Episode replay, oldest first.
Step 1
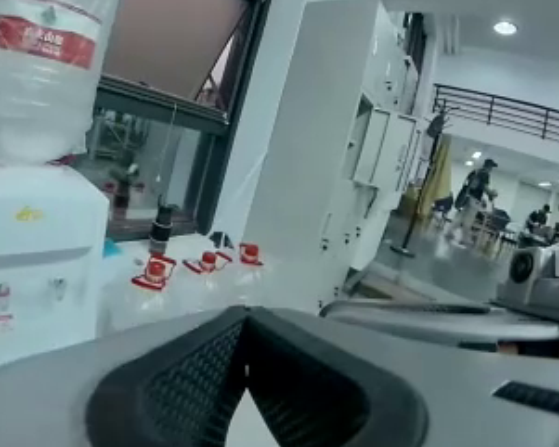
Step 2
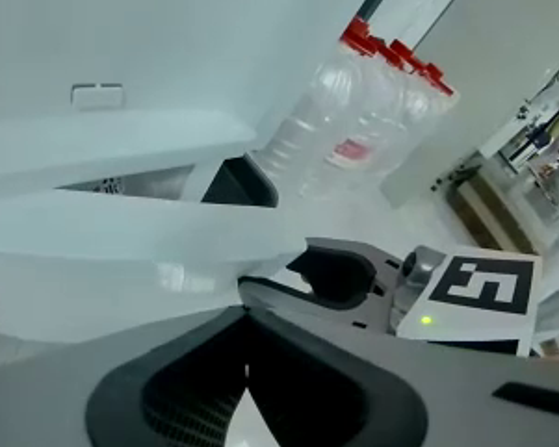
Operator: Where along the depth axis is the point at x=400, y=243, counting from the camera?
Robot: about 1.044 metres
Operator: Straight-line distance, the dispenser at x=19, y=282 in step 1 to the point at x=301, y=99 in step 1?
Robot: about 1.337 metres
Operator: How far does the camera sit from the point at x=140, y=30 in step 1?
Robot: about 0.955 metres
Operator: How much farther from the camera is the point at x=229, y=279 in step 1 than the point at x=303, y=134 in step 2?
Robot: 0.715 metres
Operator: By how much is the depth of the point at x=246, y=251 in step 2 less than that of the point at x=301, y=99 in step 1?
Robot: 1.129 metres
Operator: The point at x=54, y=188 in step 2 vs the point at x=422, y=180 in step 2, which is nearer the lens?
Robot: the point at x=54, y=188 in step 2
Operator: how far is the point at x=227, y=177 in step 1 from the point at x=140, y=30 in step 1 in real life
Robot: about 0.914 metres
